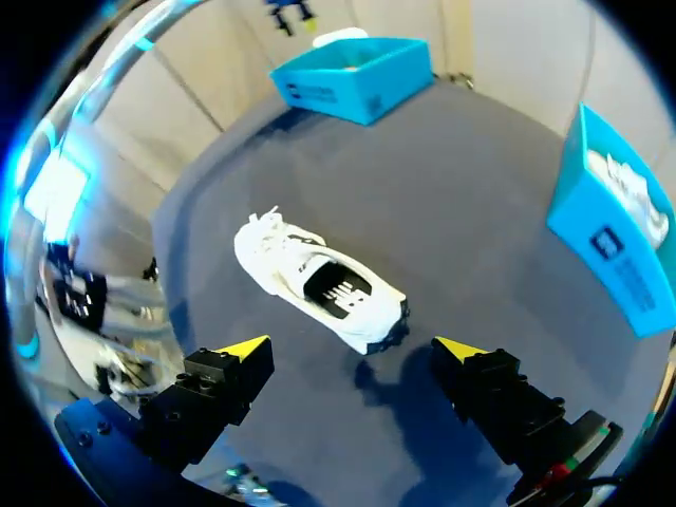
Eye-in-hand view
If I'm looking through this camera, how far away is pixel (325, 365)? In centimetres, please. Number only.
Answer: 27.7
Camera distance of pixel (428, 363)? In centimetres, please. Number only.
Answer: 24.8
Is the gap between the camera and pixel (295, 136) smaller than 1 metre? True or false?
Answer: true
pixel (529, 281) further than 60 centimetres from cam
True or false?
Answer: false
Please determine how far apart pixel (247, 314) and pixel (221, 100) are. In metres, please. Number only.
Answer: 1.568
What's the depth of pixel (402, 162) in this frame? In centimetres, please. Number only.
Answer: 37.1
